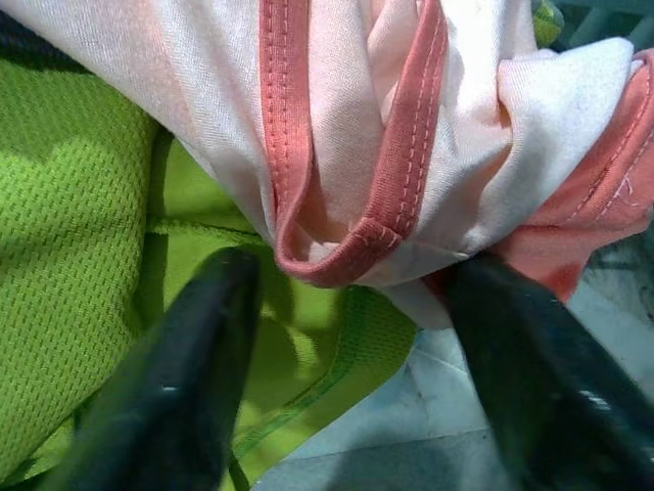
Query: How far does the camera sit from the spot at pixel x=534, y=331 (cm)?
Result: About 6.6 cm
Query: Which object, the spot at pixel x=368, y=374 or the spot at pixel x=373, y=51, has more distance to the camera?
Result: The spot at pixel x=368, y=374
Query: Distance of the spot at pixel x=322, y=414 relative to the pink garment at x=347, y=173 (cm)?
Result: About 10.3 cm
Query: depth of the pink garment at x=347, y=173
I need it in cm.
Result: About 7.4 cm
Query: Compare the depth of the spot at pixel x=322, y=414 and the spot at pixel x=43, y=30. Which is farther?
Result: The spot at pixel x=322, y=414
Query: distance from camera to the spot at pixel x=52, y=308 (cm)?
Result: About 9.0 cm
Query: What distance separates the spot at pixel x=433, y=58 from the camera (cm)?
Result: About 7.7 cm
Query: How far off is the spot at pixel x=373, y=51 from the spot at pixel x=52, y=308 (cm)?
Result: About 8.5 cm
